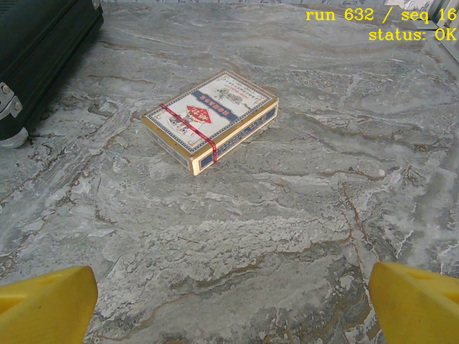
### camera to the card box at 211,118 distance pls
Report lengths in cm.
I'd estimate 20.0 cm.

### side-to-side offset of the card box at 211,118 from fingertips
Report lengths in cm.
Something like 1.4 cm to the left.

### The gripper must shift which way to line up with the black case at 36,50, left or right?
Easy: left.

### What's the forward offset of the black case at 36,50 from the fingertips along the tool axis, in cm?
The black case at 36,50 is 15.7 cm ahead.

